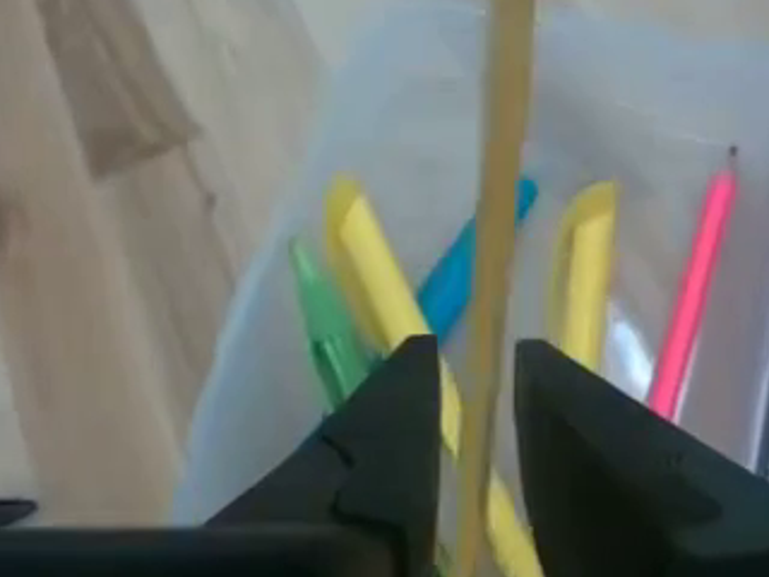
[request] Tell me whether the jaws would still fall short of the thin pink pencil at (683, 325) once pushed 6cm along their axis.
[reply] yes
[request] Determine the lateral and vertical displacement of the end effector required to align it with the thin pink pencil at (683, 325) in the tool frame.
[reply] 6.8cm right and 4.4cm down
